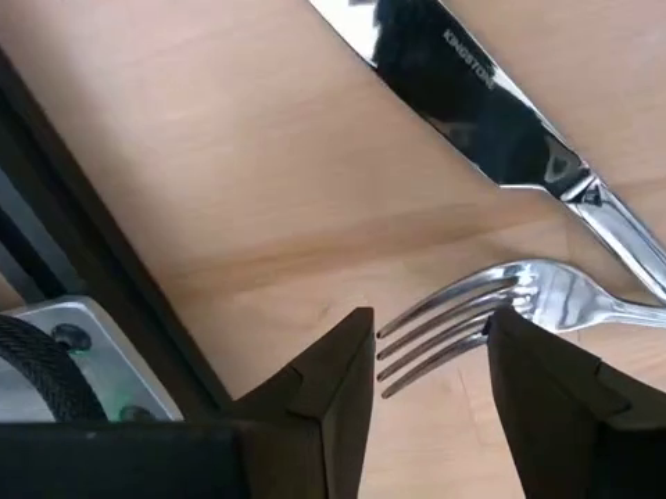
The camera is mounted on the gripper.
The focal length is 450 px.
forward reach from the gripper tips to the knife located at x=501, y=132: 1.6 centimeters.
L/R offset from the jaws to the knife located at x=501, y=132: 1.6 centimeters to the right.
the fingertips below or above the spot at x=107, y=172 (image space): Below.
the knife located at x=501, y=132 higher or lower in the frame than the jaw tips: Higher.
